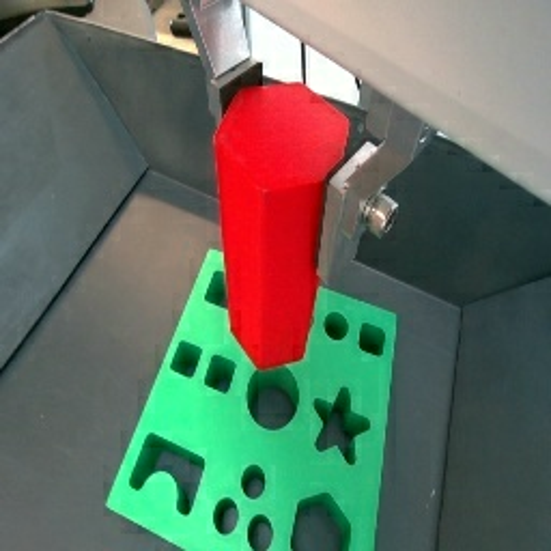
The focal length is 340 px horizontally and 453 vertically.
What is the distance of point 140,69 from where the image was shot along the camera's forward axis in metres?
0.473

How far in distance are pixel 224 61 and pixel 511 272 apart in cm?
39.3

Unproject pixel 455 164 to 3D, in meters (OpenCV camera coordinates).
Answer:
(0.200, -0.090, 0.359)

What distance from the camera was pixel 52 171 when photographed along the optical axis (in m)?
0.459

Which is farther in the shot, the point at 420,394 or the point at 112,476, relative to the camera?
the point at 420,394

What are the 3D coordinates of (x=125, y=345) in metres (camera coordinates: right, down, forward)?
(-0.178, 0.065, 0.416)

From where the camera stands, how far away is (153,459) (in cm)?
34.5

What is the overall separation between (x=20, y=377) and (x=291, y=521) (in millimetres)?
343

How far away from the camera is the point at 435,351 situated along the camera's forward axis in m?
0.410

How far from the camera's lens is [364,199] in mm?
108

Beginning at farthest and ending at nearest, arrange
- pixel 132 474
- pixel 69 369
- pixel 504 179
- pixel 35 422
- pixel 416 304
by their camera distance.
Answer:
pixel 416 304 > pixel 69 369 > pixel 35 422 > pixel 504 179 > pixel 132 474

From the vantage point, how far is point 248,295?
0.522 ft

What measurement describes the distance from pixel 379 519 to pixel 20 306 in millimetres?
456

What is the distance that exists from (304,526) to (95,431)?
9.41 inches

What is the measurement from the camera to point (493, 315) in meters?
0.393

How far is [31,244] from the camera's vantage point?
432 mm

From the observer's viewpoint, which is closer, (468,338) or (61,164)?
(468,338)

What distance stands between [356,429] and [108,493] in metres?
0.262

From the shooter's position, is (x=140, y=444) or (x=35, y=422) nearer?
(x=140, y=444)

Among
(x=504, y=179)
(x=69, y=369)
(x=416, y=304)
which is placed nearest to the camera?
(x=504, y=179)

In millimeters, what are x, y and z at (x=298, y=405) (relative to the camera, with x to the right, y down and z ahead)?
(29, 97, 334)

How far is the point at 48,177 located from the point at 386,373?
47.1cm

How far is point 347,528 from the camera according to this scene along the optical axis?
0.973 feet
